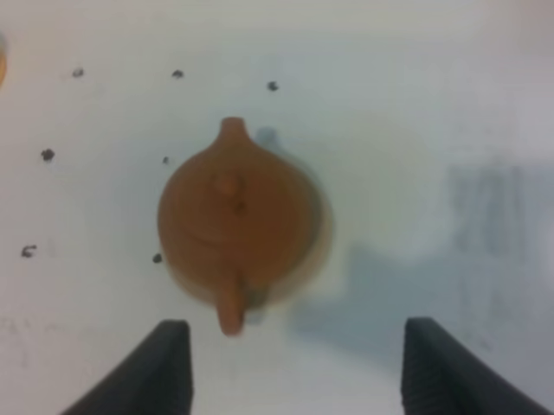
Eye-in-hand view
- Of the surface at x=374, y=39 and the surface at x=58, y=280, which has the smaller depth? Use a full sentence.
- Of the surface at x=374, y=39 and the surface at x=58, y=280, the camera is closer to the surface at x=58, y=280.
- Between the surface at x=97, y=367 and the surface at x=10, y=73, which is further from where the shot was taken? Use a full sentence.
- Between the surface at x=10, y=73 and the surface at x=97, y=367, the object deeper in the scene is the surface at x=10, y=73.
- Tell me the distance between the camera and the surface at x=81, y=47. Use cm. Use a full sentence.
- Measured from the camera, the surface at x=81, y=47 is 40.7 centimeters away.
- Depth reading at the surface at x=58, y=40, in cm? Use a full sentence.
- The camera is separated from the surface at x=58, y=40 by 41.1 centimeters.
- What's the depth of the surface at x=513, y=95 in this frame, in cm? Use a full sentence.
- The estimated depth of the surface at x=513, y=95 from the camera is 37.4 centimeters.
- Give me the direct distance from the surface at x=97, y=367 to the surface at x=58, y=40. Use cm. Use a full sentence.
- From the surface at x=97, y=367 to the surface at x=58, y=40 it is 25.1 centimeters.
